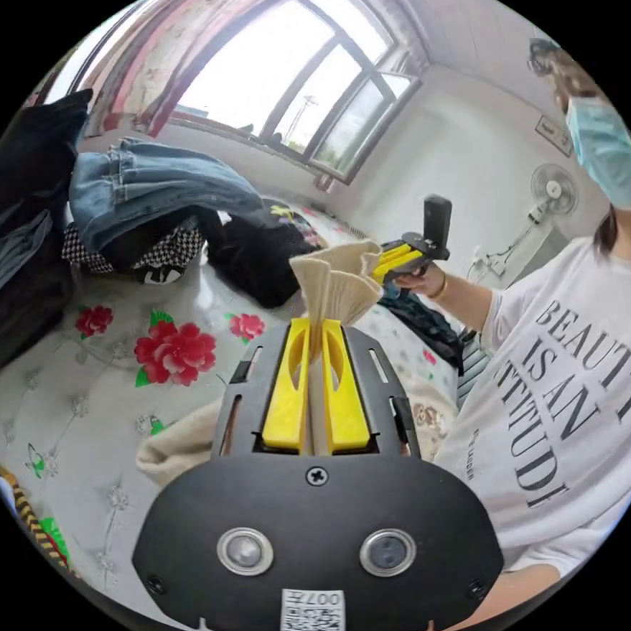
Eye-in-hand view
Tell me if the point at column 264, row 173 is farther away than the point at column 146, row 332.
Yep.
Tell me if the point at column 366, row 195 is farther away than the point at column 227, row 375.
Yep.
Tell me if the point at column 159, row 340 is farther away than the point at column 385, row 311.
Nope.
How far off is the point at column 477, row 170 from whoever took this picture?
131.0 centimetres.
Measure the point at column 366, row 195 to the point at column 227, row 375, straight line.
238.0 centimetres.
